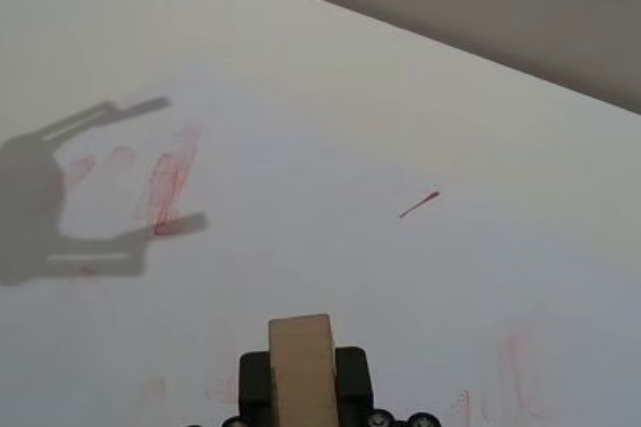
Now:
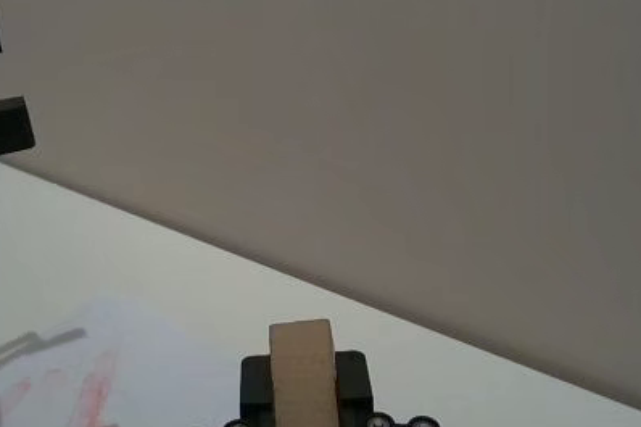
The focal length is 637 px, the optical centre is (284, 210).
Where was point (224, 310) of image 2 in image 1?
[344, 81]
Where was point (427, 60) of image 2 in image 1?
out of view
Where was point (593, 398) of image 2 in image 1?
out of view
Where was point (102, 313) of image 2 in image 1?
[190, 81]
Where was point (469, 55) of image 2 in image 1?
out of view
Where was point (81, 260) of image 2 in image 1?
[169, 20]
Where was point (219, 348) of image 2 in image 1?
[336, 128]
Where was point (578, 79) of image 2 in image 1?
out of view
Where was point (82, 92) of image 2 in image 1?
out of view
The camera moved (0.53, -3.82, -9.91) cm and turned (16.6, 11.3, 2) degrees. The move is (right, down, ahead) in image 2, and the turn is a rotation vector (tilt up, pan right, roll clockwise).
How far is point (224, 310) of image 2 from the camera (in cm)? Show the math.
Same point in image 1: (344, 81)
Lens distortion: small
Without the rotation = (344, 81) rotated by (-16.6, -11.3, -2) degrees = (216, 268)
Parallax in y = 268 - 310 = -42 px
Pixels from centre = 268 - 210 = 58 px
Depth = (focal length · move down - pixels from centre · move ahead) / parallax = (637 · (-3.82) - 58 · (-9.91)) / (-42) = (-2433.34 - (-574.78)) / (-42) = -1858.56 / (-42) = 44.3 cm
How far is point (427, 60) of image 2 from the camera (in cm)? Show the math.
Same point in image 1: out of view, so can't triangulate
Depth ≈ 35.3 cm
